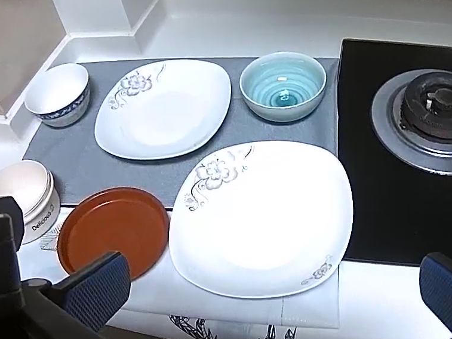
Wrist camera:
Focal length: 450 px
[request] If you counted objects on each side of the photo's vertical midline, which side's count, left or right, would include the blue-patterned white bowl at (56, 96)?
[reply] left
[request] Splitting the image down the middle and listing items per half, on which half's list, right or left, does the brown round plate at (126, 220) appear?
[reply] left
